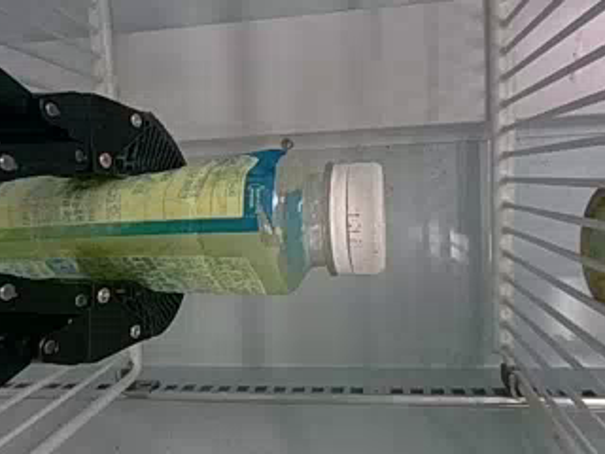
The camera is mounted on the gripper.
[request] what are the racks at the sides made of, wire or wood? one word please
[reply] wire
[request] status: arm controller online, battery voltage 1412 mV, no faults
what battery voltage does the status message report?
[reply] 1412 mV
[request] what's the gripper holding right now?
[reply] a bottle with a yellow-green label
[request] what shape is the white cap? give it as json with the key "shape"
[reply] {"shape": "cylinder"}
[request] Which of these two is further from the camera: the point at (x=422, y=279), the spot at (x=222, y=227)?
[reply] the point at (x=422, y=279)
